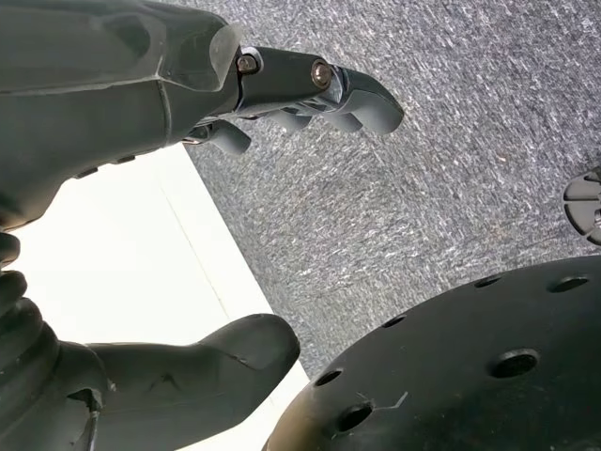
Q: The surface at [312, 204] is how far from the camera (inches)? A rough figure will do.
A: approx. 34 in
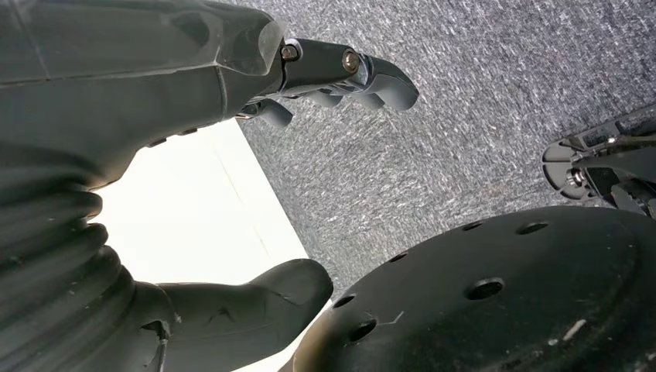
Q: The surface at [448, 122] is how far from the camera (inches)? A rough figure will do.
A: approx. 25 in
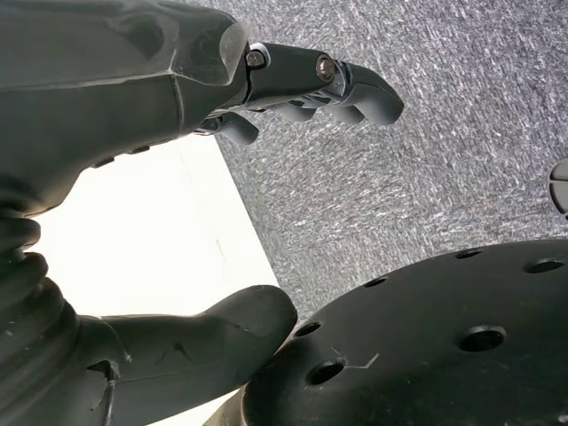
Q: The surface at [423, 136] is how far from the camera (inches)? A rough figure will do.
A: approx. 25 in
